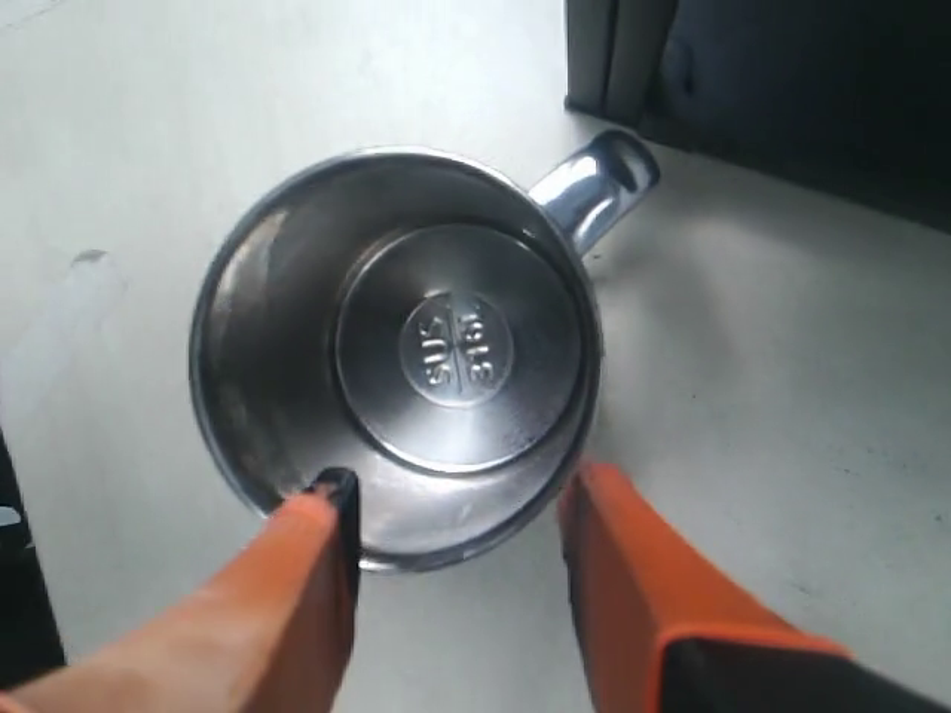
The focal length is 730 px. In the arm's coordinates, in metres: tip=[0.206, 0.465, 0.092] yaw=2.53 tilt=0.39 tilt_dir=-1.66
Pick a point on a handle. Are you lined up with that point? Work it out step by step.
Handle: pixel (602, 178)
Spot straight below the gripper: (514, 453)
Offset right in the image ≈ 0.020 m
Offset up in the image ≈ 0.066 m
Image right, in the arm's axes = (cos(yaw), sin(yaw)) = (cos(2.53), sin(2.53)) = (-0.819, 0.574)
Image up, in the arm's axes = (-sin(yaw), cos(yaw)) = (-0.574, -0.819)
Move = offset right * image right + offset up * image up = 0.020 * (-0.819, 0.574) + 0.066 * (-0.574, -0.819) = (-0.054, -0.043) m
New position = tip + move = (0.206, 0.465) + (-0.054, -0.043) = (0.152, 0.422) m
Distance to move = sqrt((-0.054)^2 + (-0.043)^2) = 0.069 m
Lined up (within 0.02 m)? 0.069 >= 0.02, so no
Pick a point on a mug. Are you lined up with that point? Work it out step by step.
Mug: pixel (464, 400)
Spot straight below the gripper: (514, 453)
Offset right in the image ≈ -0.014 m
Offset up in the image ≈ 0.012 m
Image right, in the arm's axes = (cos(yaw), sin(yaw)) = (cos(2.53), sin(2.53)) = (-0.819, 0.574)
Image up, in the arm's axes = (-sin(yaw), cos(yaw)) = (-0.574, -0.819)
Move = offset right * image right + offset up * image up = -0.014 * (-0.819, 0.574) + 0.012 * (-0.574, -0.819) = (0.005, -0.018) m
New position = tip + move = (0.206, 0.465) + (0.005, -0.018) = (0.211, 0.447) m
Distance to move = sqrt(0.005^2 + (-0.018)^2) = 0.019 m
Lined up (within 0.02 m)? 0.019 < 0.02, so yes
